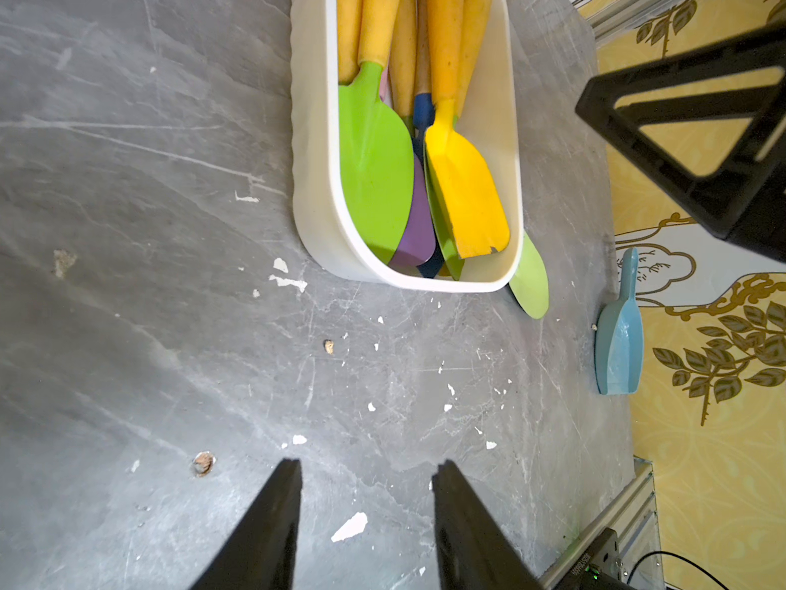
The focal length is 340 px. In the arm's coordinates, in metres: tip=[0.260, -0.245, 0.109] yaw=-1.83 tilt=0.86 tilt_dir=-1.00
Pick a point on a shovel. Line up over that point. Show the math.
Shovel: pixel (374, 137)
Spot straight below the gripper: (239, 413)
Offset right in the image ≈ 0.064 m
Offset up in the image ≈ 0.149 m
Image right, in the arm's axes = (cos(yaw), sin(yaw)) = (cos(-1.83), sin(-1.83)) = (-0.256, -0.967)
Image up, in the arm's axes = (-sin(yaw), cos(yaw)) = (0.967, -0.256)
Move = offset right × image right + offset up × image up = 0.064 × (-0.256, -0.967) + 0.149 × (0.967, -0.256) = (0.128, -0.100) m
Target = tip + move = (0.260, -0.245) + (0.128, -0.100) = (0.388, -0.345) m
Length of the move = √(0.128² + (-0.100)²) = 0.162 m
Lined up already (within 0.02 m)? 0.162 ≥ 0.02, so no
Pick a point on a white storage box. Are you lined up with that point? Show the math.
White storage box: pixel (336, 248)
Spot straight below the gripper: (239, 413)
Offset right in the image ≈ 0.028 m
Offset up in the image ≈ 0.077 m
Image right, in the arm's axes = (cos(yaw), sin(yaw)) = (cos(-1.83), sin(-1.83)) = (-0.256, -0.967)
Image up, in the arm's axes = (-sin(yaw), cos(yaw)) = (0.967, -0.256)
Move = offset right × image right + offset up × image up = 0.028 × (-0.256, -0.967) + 0.077 × (0.967, -0.256) = (0.067, -0.047) m
Target = tip + move = (0.260, -0.245) + (0.067, -0.047) = (0.327, -0.292) m
Length of the move = √(0.067² + (-0.047)²) = 0.082 m
Lined up (within 0.02 m)? 0.082 ≥ 0.02, so no
